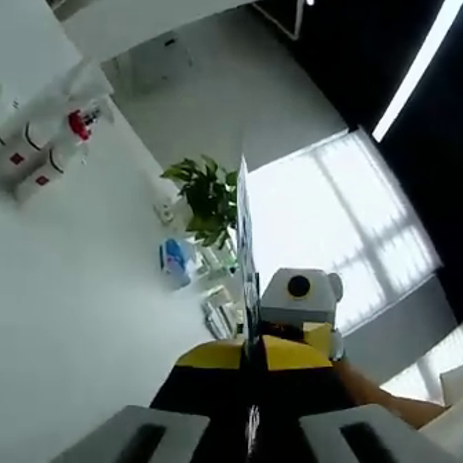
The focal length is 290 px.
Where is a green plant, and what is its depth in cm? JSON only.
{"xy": [207, 188], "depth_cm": 113.8}
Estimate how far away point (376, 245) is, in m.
2.50
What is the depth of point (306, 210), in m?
2.60
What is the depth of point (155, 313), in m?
0.59
